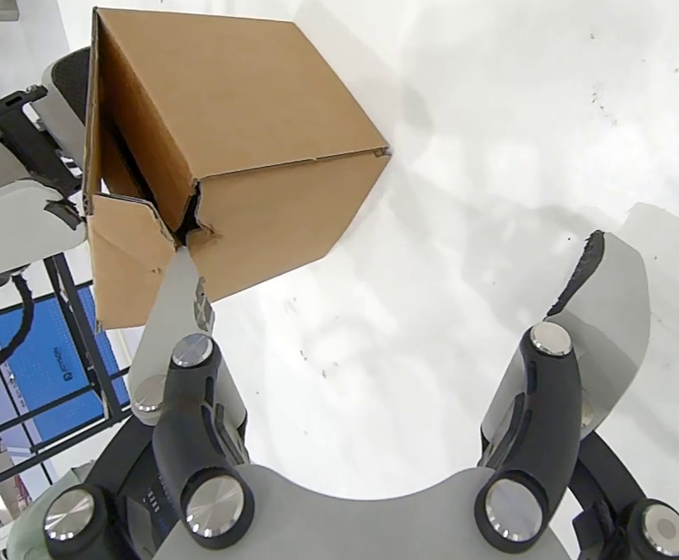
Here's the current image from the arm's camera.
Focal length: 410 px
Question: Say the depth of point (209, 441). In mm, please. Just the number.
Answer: 75

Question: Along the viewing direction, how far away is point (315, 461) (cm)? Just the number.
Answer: 32.5

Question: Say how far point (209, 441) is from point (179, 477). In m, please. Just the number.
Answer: 0.007

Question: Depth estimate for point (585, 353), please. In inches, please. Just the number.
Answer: 3.0

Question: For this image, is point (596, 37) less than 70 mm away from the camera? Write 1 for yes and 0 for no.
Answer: 0

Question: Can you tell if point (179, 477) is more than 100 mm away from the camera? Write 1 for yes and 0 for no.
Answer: 0

